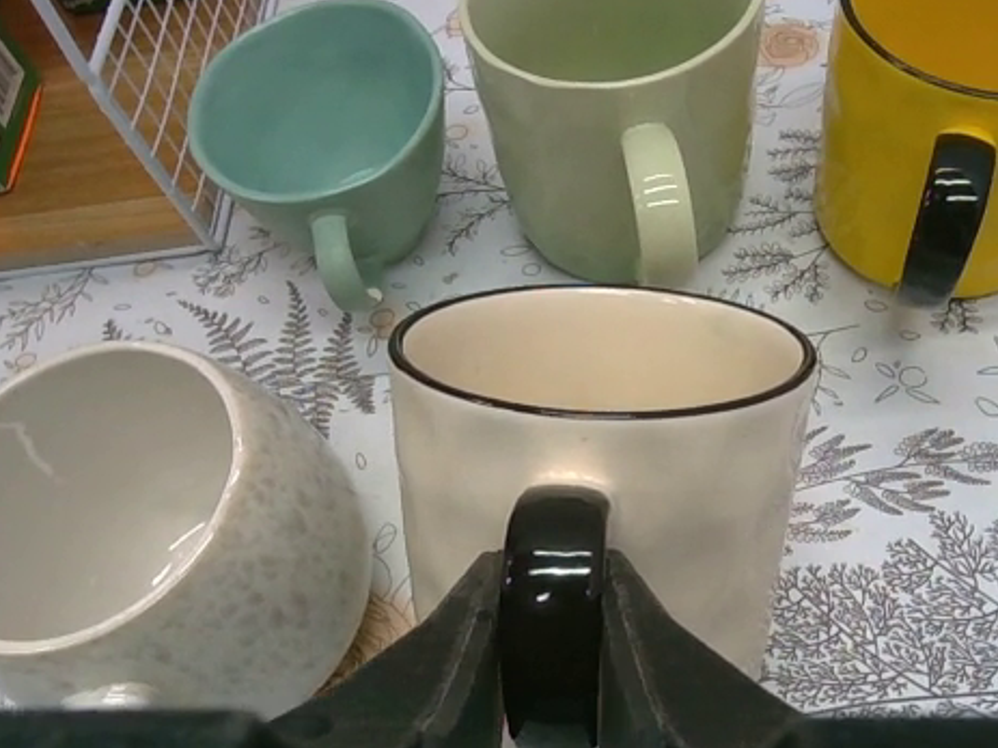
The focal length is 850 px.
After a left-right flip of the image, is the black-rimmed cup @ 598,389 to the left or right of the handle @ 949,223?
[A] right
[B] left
A
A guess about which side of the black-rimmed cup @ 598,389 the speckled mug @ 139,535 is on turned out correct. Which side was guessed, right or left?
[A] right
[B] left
B
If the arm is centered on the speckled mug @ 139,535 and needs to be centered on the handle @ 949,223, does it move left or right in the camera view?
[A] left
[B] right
B
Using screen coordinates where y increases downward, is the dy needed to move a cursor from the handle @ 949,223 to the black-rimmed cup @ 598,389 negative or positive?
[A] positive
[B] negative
A
